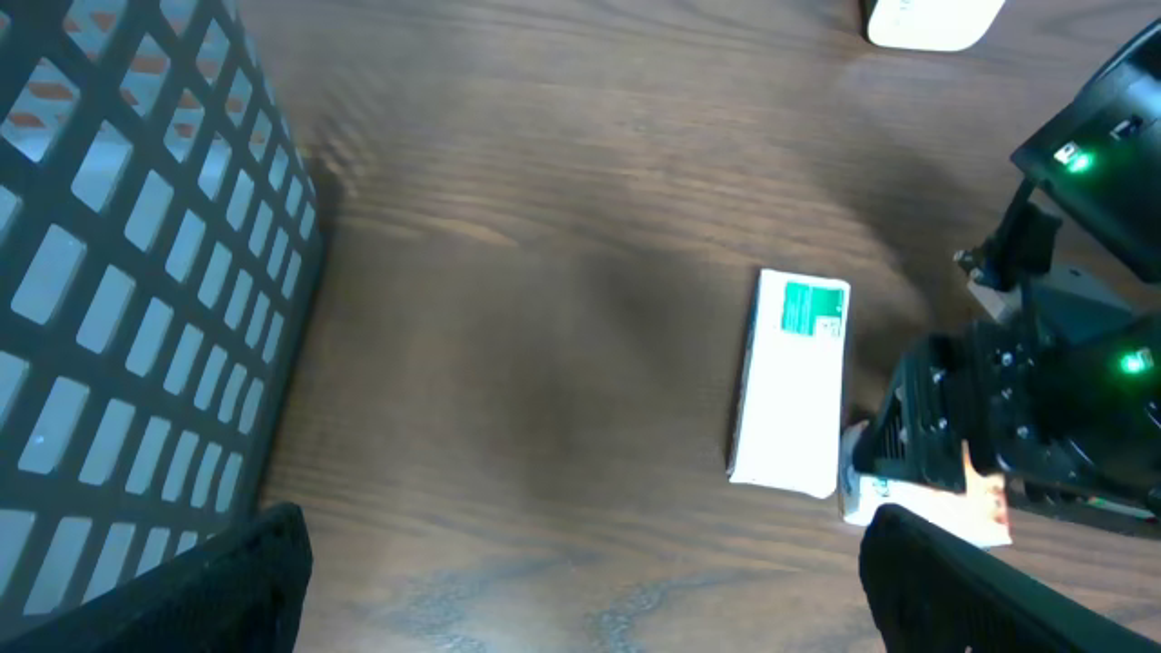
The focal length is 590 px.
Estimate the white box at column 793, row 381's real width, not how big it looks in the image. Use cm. My estimate is 5.4 centimetres.
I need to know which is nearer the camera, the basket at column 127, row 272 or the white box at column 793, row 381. The basket, it seems.
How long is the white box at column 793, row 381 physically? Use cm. Maybe 12.2 centimetres.
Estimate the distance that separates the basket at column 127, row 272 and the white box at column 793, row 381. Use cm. My estimate is 29.1 centimetres.
